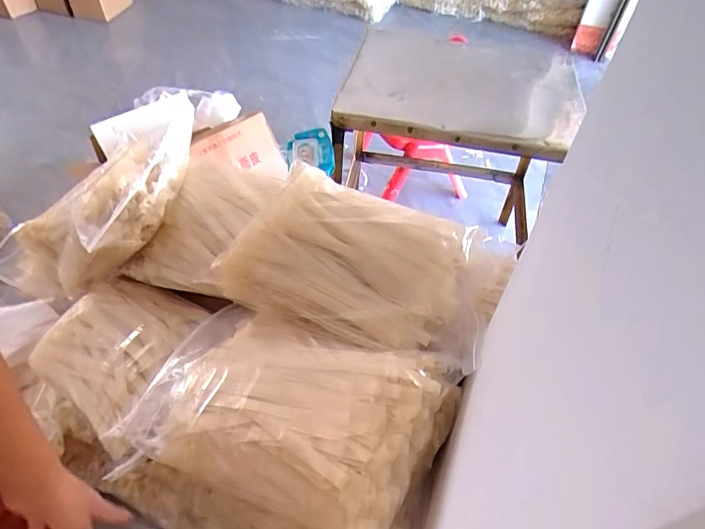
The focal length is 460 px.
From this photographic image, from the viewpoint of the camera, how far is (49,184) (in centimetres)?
171.7

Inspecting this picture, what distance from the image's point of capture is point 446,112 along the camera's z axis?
1050 millimetres

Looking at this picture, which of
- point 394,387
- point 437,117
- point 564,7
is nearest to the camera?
point 394,387

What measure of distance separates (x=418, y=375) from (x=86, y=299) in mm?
694

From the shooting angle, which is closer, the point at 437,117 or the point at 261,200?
the point at 261,200

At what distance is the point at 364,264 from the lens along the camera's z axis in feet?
2.302

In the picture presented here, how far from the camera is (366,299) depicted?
0.684m

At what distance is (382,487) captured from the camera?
53.1 centimetres

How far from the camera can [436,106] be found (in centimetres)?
103.9

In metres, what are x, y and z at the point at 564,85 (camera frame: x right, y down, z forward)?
(0.546, -0.460, 1.160)

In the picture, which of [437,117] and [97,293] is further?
[437,117]

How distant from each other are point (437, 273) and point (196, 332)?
0.446 m

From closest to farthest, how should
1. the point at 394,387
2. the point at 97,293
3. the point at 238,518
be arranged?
the point at 394,387
the point at 238,518
the point at 97,293

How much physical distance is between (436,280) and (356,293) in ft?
0.409

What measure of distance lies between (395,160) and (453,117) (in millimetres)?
463

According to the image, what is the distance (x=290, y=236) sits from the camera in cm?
71.9

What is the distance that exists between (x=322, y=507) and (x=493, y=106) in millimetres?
929

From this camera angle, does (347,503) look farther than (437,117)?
No

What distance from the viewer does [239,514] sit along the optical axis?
67.3 centimetres

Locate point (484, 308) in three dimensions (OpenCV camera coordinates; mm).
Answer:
(217, 72, 743)

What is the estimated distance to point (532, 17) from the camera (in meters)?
2.097

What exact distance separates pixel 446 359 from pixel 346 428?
0.185 metres

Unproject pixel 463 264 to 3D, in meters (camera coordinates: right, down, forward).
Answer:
(0.175, 0.000, 0.713)
